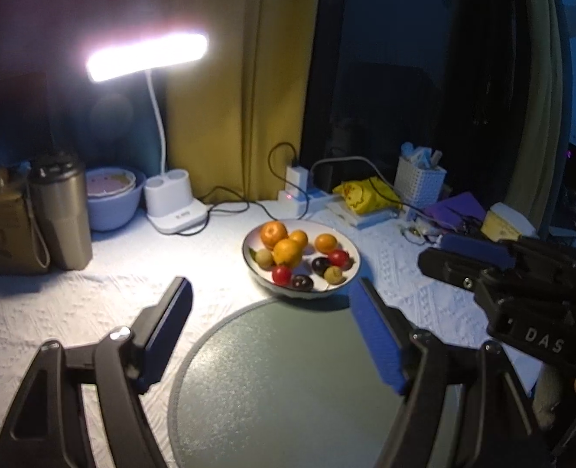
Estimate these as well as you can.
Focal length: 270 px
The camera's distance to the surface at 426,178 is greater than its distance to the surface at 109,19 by 288 millimetres.
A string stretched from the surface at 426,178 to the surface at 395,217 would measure 121 millimetres.
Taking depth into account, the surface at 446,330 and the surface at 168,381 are 353 millimetres apart.
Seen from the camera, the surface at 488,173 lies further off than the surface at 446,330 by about 557 millimetres.
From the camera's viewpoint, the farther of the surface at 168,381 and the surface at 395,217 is the surface at 395,217.
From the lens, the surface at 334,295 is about 358 millimetres away.
